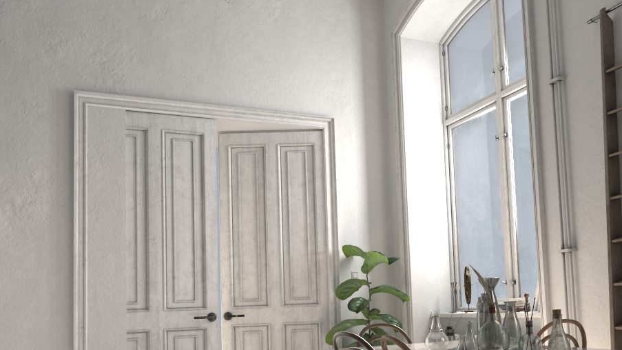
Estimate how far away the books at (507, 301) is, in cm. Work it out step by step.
Edges: (498, 302), (525, 302)
True span ~ 22.6 cm
Span in pixels = 525 - 498 = 27 px
Focal length ~ 610 px
Distance from the camera = focal length * true span / span in pixels = 610 * 22.6 / 27 = 510.6 cm
